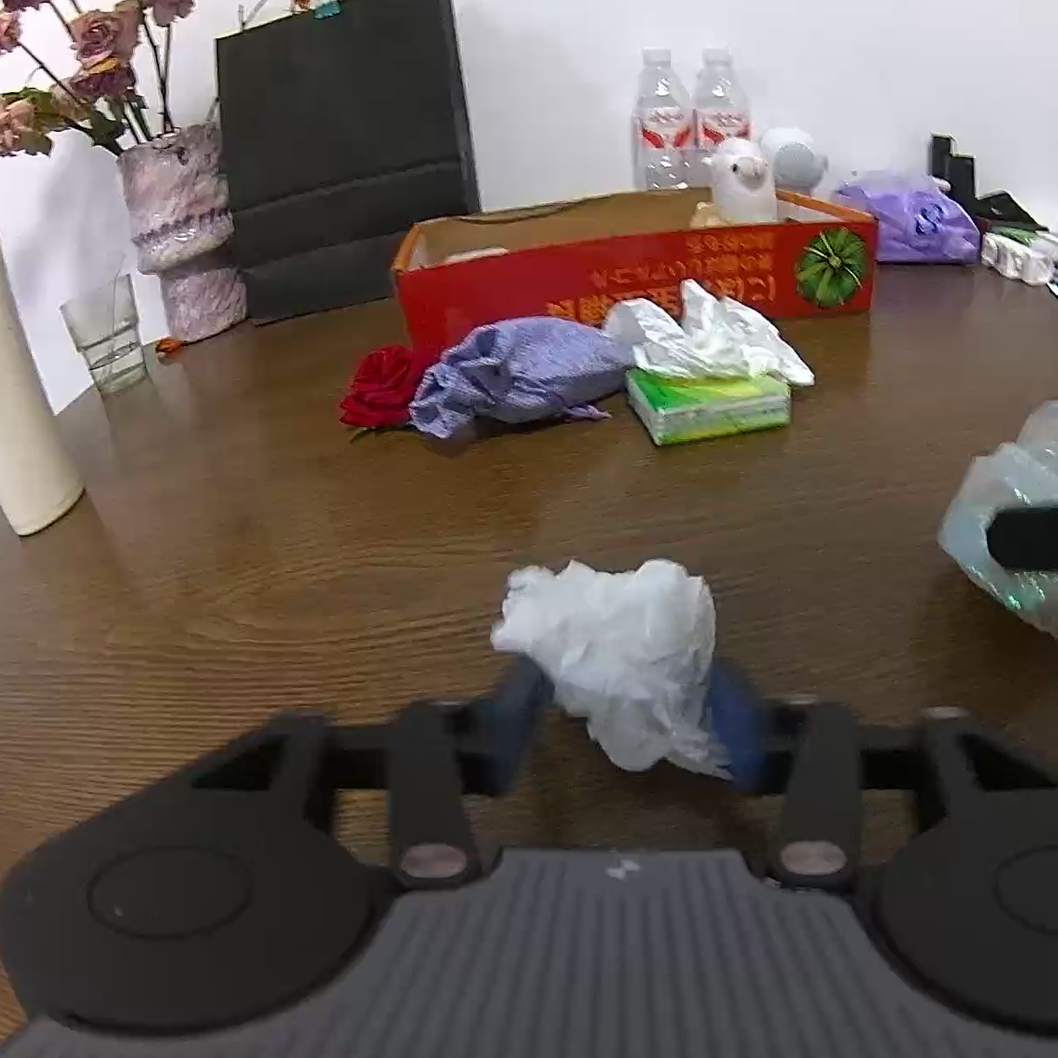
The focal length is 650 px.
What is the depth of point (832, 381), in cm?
33.3
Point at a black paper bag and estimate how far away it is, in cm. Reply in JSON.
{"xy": [342, 111], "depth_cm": 48.0}
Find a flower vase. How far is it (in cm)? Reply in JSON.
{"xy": [174, 178], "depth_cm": 46.8}
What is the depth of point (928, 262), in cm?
56.1
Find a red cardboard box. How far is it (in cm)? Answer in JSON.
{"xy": [568, 260], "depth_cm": 36.1}
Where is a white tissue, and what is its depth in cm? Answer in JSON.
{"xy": [621, 644], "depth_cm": 14.0}
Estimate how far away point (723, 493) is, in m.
0.252
